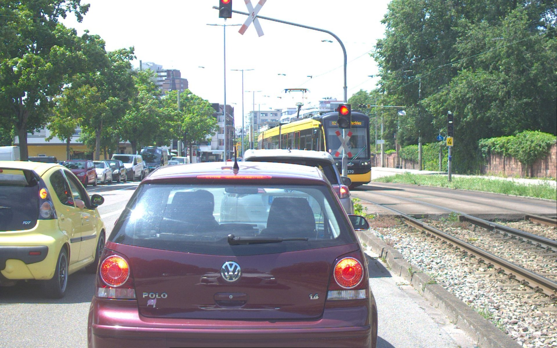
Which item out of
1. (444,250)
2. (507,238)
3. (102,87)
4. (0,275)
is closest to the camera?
(0,275)

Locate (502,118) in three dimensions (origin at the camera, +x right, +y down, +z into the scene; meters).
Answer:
(15.24, -3.50, 66.93)

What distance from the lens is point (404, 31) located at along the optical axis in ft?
245

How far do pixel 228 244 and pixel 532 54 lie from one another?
64.0 m

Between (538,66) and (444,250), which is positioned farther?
(538,66)

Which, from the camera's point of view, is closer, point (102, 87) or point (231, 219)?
point (231, 219)

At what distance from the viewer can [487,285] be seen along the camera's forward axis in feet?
39.1

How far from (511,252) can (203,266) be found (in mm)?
12058

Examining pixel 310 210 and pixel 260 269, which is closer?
pixel 260 269

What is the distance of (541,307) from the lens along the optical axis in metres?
10.4

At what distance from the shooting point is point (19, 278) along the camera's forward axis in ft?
32.1

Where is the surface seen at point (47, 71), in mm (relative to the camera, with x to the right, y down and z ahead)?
(-10905, -4654, 47218)

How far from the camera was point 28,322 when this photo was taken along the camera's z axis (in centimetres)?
907

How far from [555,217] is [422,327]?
1602cm

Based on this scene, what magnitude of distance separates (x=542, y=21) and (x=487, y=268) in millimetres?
58767

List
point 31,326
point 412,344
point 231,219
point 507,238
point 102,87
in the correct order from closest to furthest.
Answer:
point 231,219
point 412,344
point 31,326
point 507,238
point 102,87

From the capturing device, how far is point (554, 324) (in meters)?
9.30

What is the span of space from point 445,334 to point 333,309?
376 cm

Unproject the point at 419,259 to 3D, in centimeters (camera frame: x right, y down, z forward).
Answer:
(210, 130, 1458)

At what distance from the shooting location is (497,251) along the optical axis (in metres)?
16.5

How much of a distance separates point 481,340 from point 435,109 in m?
70.6

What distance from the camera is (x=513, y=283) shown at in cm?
1236

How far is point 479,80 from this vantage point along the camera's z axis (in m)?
68.1
